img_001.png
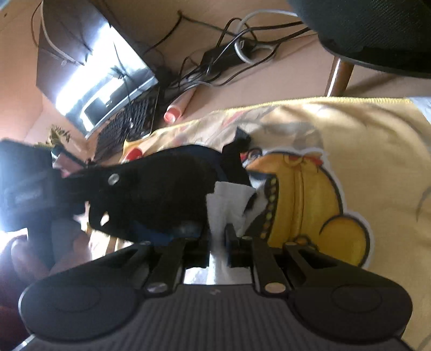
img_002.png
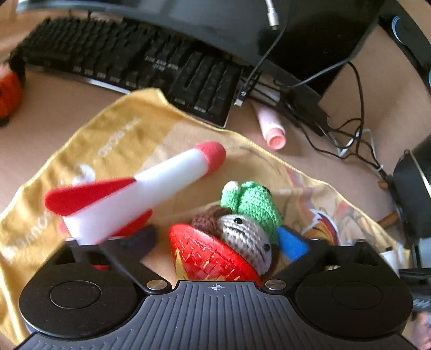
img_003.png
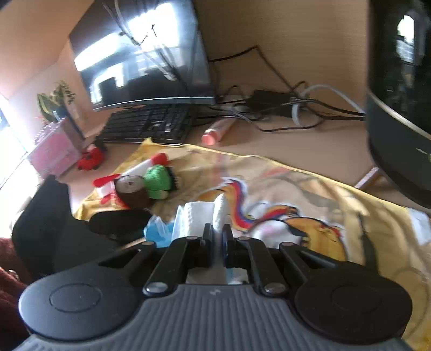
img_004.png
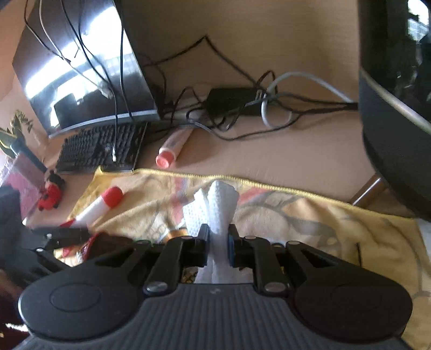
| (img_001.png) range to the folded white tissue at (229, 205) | 131 mm |
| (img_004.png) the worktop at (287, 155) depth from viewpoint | 282 mm |
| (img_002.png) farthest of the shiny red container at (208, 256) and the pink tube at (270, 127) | the pink tube |
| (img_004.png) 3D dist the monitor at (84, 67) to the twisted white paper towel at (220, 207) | 375 mm |
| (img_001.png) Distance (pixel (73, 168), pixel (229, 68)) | 692 mm |
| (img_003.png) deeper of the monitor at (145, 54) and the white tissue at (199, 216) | the monitor |
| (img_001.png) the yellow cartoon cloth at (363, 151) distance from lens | 133 mm |
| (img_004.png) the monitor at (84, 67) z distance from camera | 279 mm |
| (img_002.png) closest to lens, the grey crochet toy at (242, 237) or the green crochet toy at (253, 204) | the grey crochet toy |
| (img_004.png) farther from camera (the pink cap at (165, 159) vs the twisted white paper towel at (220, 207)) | the pink cap |
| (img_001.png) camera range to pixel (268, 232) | 158 mm |
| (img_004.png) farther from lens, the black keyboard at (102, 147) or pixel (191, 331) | the black keyboard at (102, 147) |
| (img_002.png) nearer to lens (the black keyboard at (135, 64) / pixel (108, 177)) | pixel (108, 177) |
